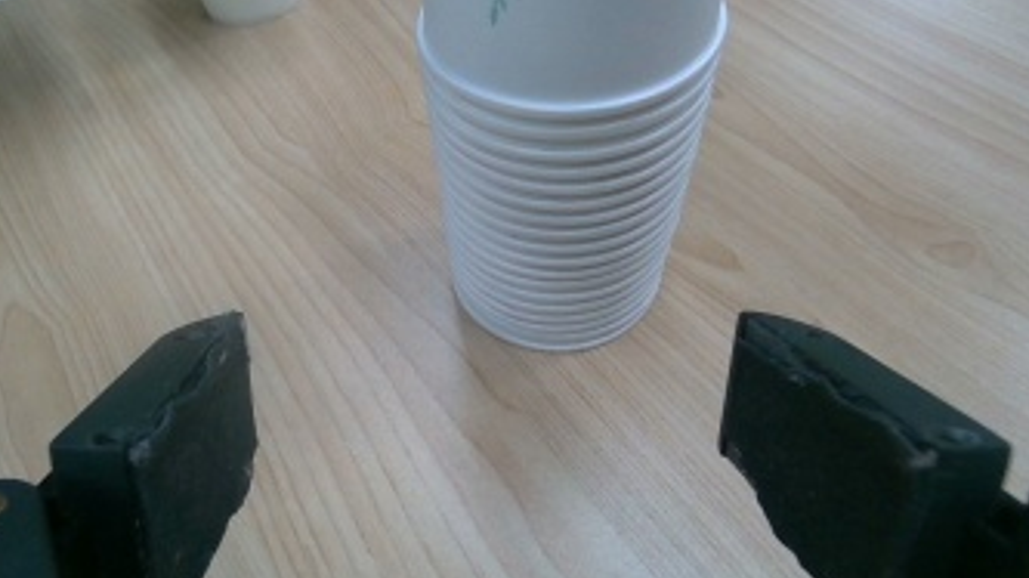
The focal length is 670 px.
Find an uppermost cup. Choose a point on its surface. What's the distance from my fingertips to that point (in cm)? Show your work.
Where the fingertips would meet: pixel (487, 357), depth ≈ 11.2 cm
Uppermost cup: pixel (560, 26), depth ≈ 13.0 cm
Forward = object depth - fingertip depth = 13.0 - 11.2 = 1.8 cm
Right of the fingertips ≈ 1.6 cm
Down from the fingertips ≈ -6.3 cm
Straight-line distance = √(forward² + right² + down²) = √(1.8² + 1.6² + (-6.3)²) = 6.7 cm
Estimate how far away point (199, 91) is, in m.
0.322
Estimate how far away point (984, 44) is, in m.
0.279
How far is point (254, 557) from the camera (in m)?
0.190
